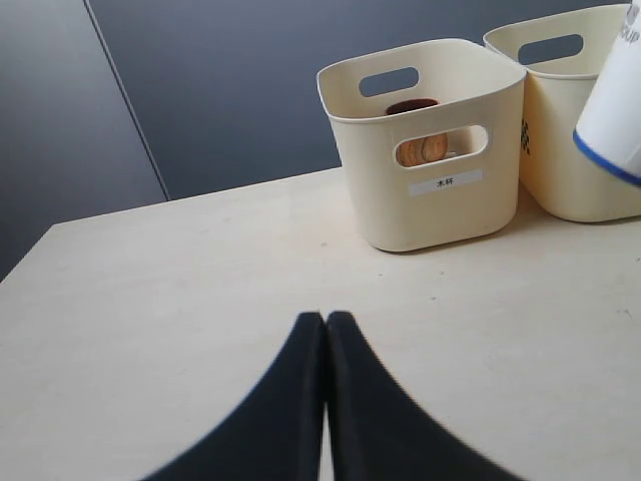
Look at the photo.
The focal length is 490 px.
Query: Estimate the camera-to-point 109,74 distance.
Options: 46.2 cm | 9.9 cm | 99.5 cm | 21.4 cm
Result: 99.5 cm
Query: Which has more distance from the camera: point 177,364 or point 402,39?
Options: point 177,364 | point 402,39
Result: point 402,39
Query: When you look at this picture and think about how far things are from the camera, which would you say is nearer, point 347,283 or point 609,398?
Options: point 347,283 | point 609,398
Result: point 609,398
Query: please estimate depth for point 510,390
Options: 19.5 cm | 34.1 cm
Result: 34.1 cm
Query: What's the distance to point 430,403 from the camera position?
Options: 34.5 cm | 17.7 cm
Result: 34.5 cm
